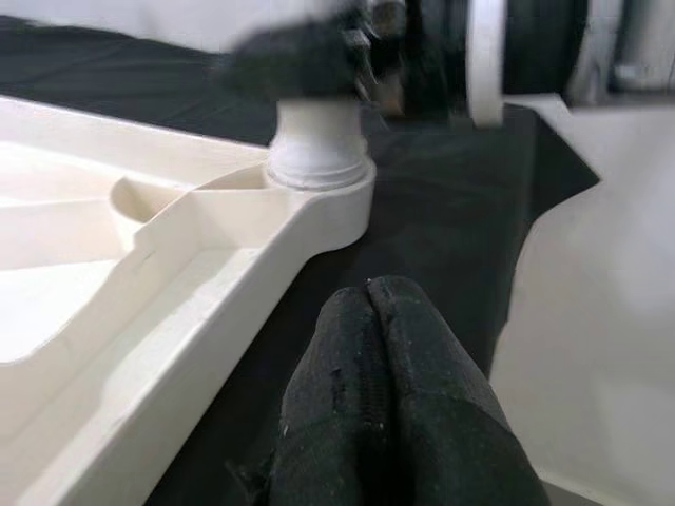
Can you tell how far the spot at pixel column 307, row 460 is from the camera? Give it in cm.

5.7 cm

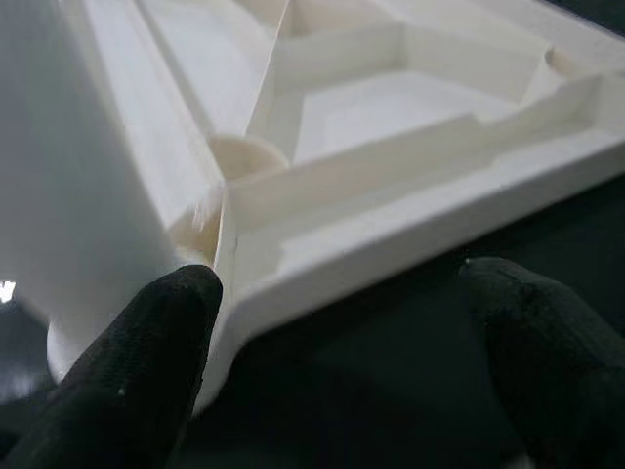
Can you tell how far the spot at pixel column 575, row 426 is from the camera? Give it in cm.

6.1 cm

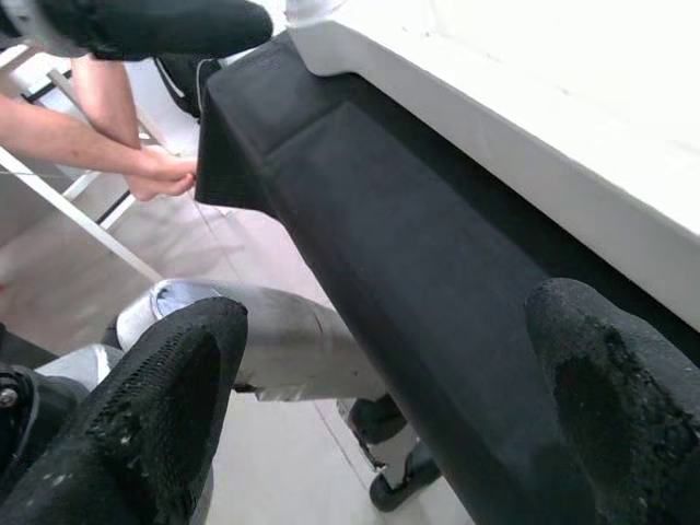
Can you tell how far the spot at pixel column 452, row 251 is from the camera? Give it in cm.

18.5 cm

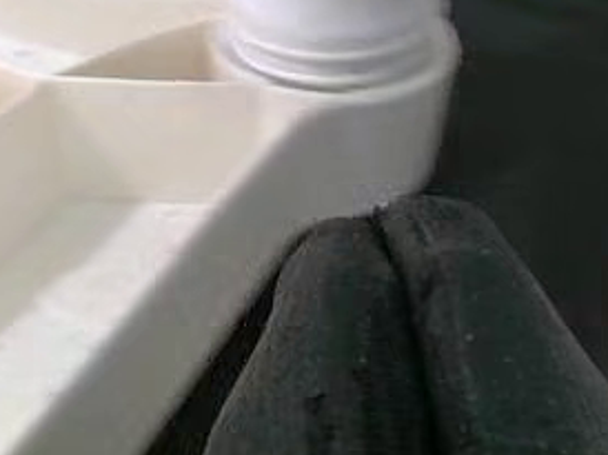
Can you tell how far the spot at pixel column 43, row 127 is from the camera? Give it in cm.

22.3 cm

